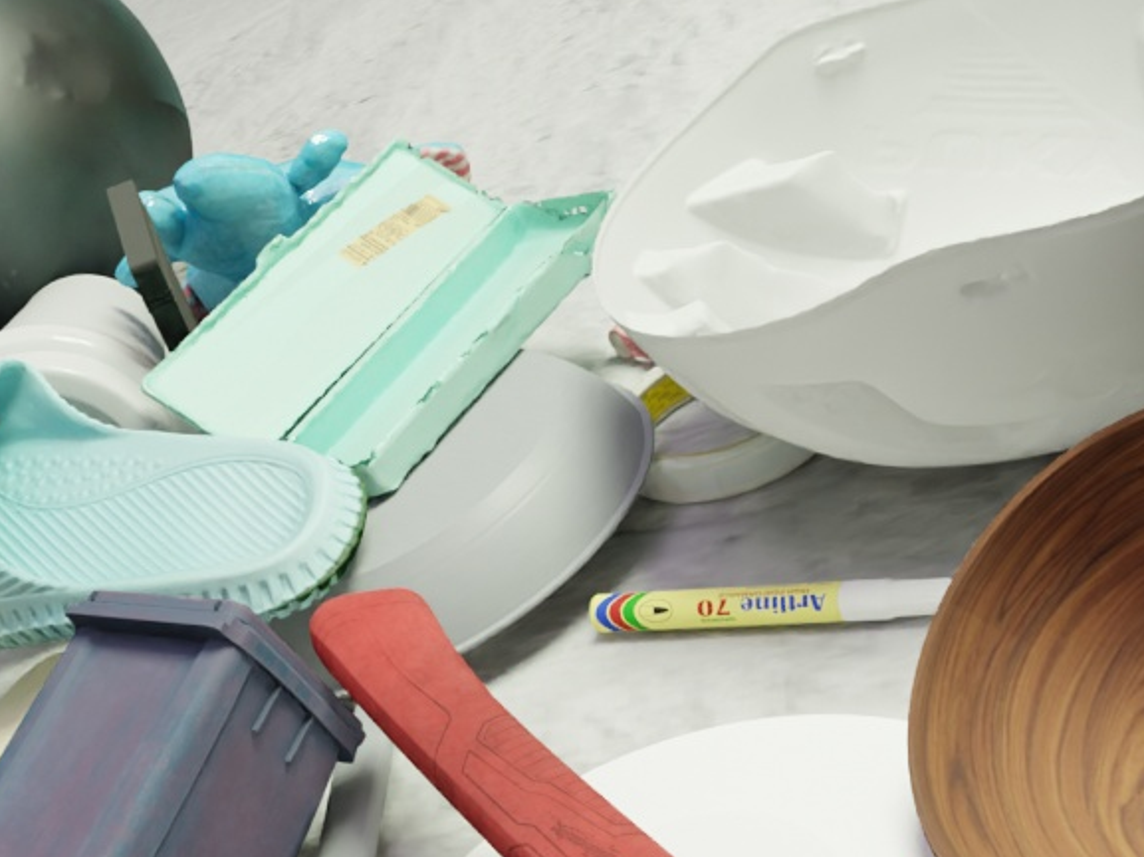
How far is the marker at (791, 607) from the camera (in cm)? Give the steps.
Edges: (590, 616), (942, 598)
Real span parallel to the image plane ~ 12.1 cm
Span in the image = sqrt((942 - 590)**2 + (616 - 598)**2) = 352 px
Focal length ~ 1820 px
Distance = focal length * real span / span in the image = 1820 * 12.1 / 352 = 62.6 cm
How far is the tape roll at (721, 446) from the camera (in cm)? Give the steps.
Edges: (638, 373), (805, 464)
Real span parallel to the image plane ~ 7.6 cm
Span in the image = sqrt((805 - 638)**2 + (464 - 373)**2) = 190 px
Distance = focal length * real span / span in the image = 1820 * 7.6 / 190 = 72.8 cm
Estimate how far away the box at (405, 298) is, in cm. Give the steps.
Edges: (145, 387), (608, 199)
Real span parallel to the image plane ~ 21.3 cm
Span in the image = sqrt((608 - 145)**2 + (387 - 199)**2) = 500 px
Distance = focal length * real span / span in the image = 1820 * 21.3 / 500 = 77.5 cm
